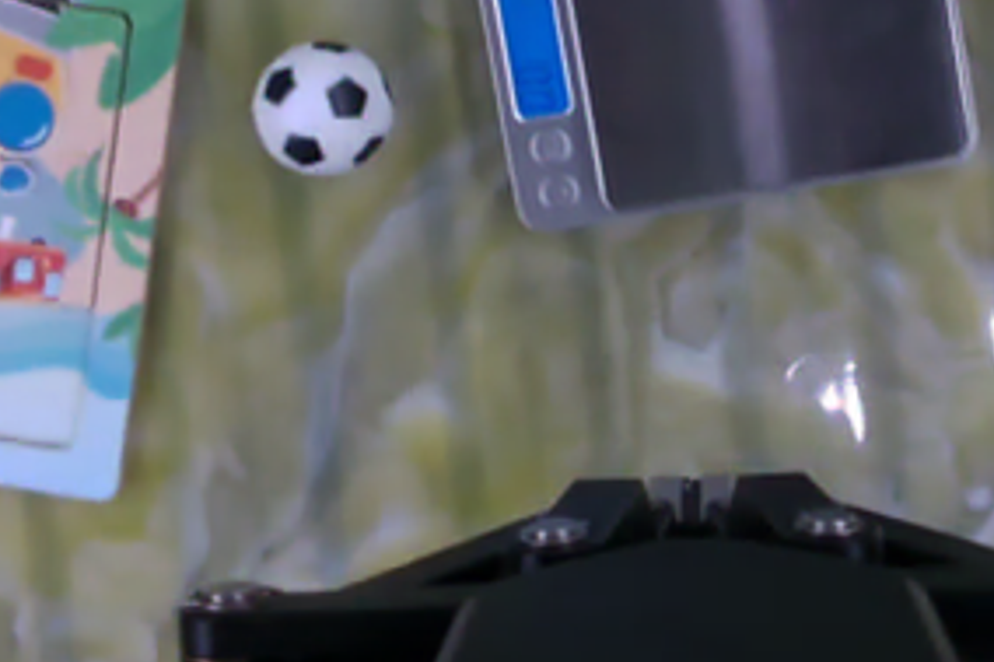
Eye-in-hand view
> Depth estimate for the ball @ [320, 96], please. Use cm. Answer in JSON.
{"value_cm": 40.1}
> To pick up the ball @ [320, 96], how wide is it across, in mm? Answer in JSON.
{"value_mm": 35}
